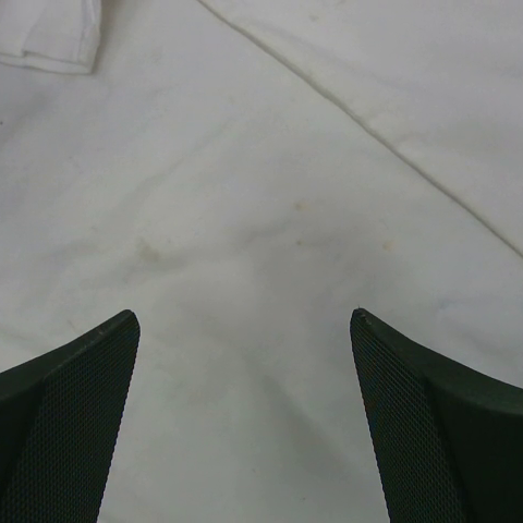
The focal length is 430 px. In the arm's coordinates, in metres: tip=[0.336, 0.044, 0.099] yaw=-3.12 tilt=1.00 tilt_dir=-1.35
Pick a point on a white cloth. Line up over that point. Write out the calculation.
White cloth: at (51, 35)
Where the gripper would land: (293, 315)
Offset right in the picture ≈ -0.167 m
Offset up in the picture ≈ 0.193 m
Picture right, in the arm's axes = (cos(yaw), sin(yaw)) = (cos(-3.12), sin(-3.12)) = (-1.000, -0.022)
Picture up, in the arm's axes = (-sin(yaw), cos(yaw)) = (0.022, -1.000)
Move = offset right × picture right + offset up × picture up = -0.167 × (-1.000, -0.022) + 0.193 × (0.022, -1.000) = (0.171, -0.189) m
New position = tip + move = (0.336, 0.044) + (0.171, -0.189) = (0.507, -0.145) m
Distance to move = √(0.171² + (-0.189)²) = 0.255 m
Lined up before the move (within 0.02 m)? 0.255 ≥ 0.02, so no
